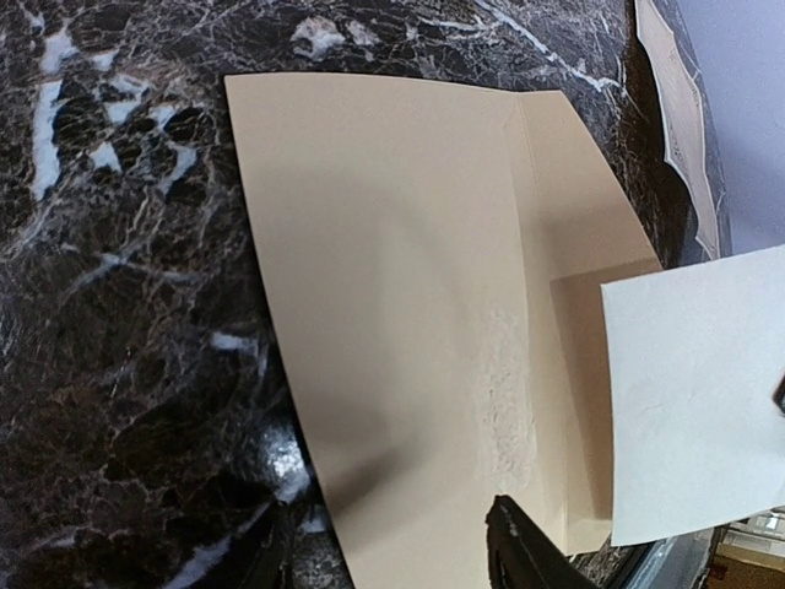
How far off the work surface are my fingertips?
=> 1.7 centimeters.
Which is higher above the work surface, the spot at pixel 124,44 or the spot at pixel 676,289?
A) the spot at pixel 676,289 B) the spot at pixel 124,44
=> A
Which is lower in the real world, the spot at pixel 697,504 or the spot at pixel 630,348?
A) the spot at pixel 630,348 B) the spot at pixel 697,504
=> A
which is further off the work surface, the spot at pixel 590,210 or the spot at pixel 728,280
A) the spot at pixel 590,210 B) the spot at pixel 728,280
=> B
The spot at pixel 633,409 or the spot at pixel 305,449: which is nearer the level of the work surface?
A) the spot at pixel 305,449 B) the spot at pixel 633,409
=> A
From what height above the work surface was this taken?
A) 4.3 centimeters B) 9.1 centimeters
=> B
